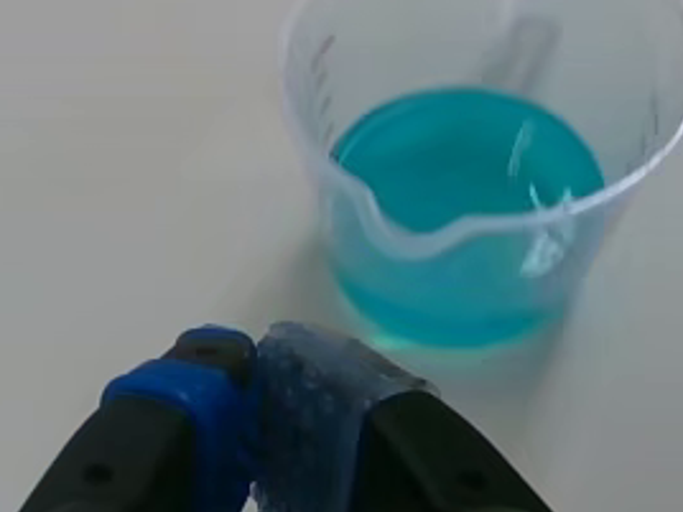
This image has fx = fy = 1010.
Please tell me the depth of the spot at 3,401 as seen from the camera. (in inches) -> 11.6 in.
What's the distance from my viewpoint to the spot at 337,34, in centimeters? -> 27.4 cm.
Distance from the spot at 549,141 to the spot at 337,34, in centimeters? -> 7.2 cm.
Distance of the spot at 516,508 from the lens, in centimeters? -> 8.0 cm.
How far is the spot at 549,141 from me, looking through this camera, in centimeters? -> 30.4 cm.
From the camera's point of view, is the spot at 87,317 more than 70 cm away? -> No.
